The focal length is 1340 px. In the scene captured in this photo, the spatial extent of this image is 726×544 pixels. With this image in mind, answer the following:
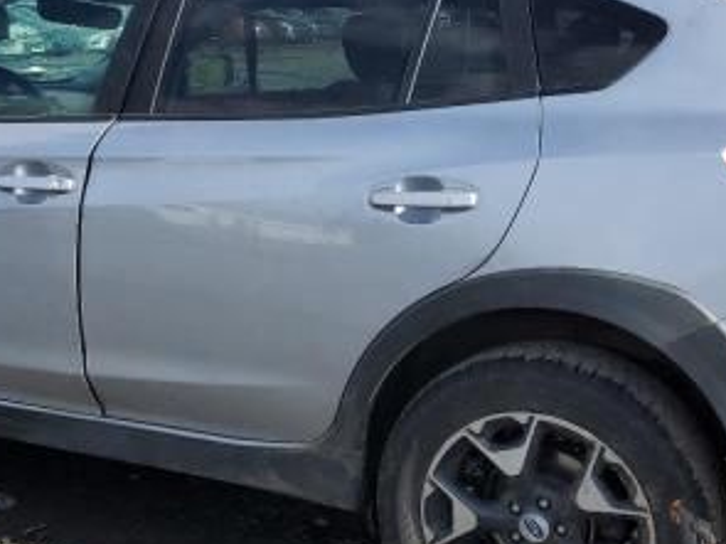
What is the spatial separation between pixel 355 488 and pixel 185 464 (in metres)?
0.49

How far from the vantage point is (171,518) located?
4.02 meters

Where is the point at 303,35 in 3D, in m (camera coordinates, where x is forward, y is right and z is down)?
(3.37, -0.15, -0.59)

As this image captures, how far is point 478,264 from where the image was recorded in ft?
9.83

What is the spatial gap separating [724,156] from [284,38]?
3.78 ft

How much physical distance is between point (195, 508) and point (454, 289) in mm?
1477

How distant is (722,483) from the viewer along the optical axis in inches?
118

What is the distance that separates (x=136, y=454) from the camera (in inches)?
140

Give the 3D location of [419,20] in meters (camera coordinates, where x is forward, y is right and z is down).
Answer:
(3.23, 0.13, -0.60)

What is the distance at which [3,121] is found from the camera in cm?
366

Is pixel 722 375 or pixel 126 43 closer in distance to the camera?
pixel 722 375

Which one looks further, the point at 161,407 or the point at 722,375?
the point at 161,407

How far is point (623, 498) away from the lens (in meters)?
2.98

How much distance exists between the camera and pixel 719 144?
9.35 ft

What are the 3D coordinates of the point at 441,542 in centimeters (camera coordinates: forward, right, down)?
(316, 18, 64)

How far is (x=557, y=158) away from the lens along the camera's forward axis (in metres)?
2.96

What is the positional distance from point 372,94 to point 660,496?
1.13m

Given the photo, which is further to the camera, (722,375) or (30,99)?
(30,99)

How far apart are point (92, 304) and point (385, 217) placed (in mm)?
876

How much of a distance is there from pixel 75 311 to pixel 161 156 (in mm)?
484

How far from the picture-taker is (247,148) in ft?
10.8
